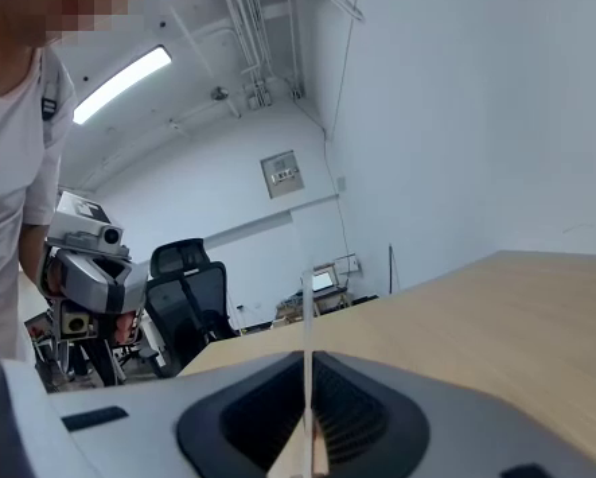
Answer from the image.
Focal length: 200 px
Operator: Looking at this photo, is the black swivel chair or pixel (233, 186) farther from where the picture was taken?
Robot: pixel (233, 186)
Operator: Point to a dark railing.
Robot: not visible
